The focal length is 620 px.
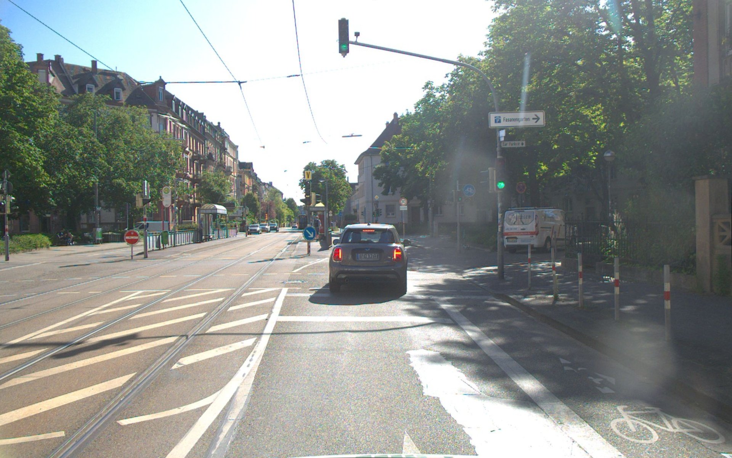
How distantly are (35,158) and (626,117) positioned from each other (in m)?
32.3

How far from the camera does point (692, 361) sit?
6406 millimetres

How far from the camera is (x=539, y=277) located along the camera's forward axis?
15653 millimetres

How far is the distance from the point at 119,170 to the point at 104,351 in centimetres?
5000

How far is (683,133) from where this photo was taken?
486 inches

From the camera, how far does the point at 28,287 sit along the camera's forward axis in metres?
16.1

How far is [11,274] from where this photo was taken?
20567mm

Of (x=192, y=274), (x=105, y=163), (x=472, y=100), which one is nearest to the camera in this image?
(x=192, y=274)

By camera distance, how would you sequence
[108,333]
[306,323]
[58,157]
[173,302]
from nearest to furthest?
[108,333]
[306,323]
[173,302]
[58,157]

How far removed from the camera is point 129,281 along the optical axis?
16.6m

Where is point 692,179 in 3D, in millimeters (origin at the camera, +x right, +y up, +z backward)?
(6059, 825, -11639)

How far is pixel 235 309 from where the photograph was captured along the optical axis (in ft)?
34.9

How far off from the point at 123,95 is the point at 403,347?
78.0 meters

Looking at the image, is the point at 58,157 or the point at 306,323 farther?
the point at 58,157

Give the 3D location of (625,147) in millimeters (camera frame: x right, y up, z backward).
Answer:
(5286, 1548, -12857)

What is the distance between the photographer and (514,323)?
374 inches

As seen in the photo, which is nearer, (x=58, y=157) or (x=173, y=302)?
(x=173, y=302)

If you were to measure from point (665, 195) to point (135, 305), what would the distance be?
11.1 metres

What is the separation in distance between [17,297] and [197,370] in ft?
31.3

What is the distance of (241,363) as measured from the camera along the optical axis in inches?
262

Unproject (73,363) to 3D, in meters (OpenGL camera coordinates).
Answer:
(-3.27, -1.44, -6.75)

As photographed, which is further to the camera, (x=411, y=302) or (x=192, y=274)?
(x=192, y=274)

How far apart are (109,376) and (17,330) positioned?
151 inches
